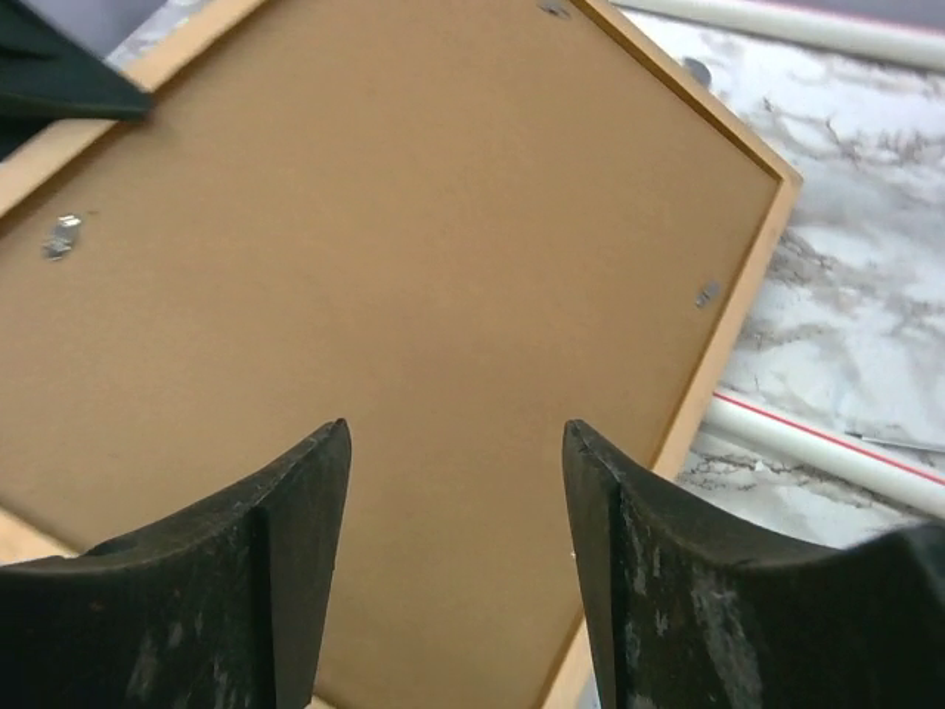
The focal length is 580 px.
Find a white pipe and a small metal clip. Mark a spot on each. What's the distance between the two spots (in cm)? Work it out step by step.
White pipe: pixel (861, 464), depth ≈ 32.4 cm
Small metal clip: pixel (64, 237), depth ≈ 23.4 cm
Difference in the image plane ≈ 40.2 cm
Depth difference = 32.4 - 23.4 = 9.0 cm
Distance = √(difference in the image plane² + depth difference²) = √(40.2² + 9.0²) = 41.2 cm
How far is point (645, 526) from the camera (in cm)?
8.0
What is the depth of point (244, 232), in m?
0.263
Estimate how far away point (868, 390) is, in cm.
36.8
